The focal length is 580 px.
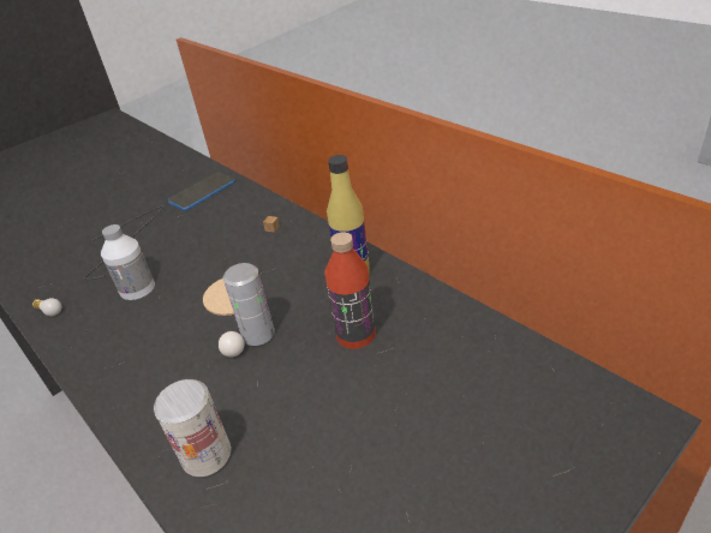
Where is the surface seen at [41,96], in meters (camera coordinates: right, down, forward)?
(-0.890, -0.482, 1.653)

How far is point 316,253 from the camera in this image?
1105mm

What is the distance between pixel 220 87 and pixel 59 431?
1247mm

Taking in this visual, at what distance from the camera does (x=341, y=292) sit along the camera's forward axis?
83.0 centimetres

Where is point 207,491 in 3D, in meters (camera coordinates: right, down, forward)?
(-0.188, 0.285, 0.737)

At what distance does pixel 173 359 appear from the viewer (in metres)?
0.926

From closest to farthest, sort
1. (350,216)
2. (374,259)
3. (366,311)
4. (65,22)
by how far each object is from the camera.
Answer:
(366,311)
(350,216)
(374,259)
(65,22)

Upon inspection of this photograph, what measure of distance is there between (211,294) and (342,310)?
0.985ft

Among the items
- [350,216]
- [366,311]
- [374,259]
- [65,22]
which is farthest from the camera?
[65,22]

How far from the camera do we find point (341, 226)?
947 millimetres

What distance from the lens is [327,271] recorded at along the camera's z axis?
83.5 cm

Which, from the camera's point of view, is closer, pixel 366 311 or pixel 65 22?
pixel 366 311

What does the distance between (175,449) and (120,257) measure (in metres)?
0.411

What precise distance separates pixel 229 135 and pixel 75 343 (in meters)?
1.104

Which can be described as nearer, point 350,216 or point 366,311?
point 366,311

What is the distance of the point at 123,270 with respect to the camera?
1.014 meters

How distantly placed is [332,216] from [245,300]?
0.199 metres

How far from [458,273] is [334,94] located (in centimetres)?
52.7

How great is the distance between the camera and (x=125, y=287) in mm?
1038

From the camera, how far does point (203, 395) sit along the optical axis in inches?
27.62

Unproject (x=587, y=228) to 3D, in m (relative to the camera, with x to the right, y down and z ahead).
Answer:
(0.424, -0.069, 1.050)

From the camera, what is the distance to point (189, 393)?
0.707 m
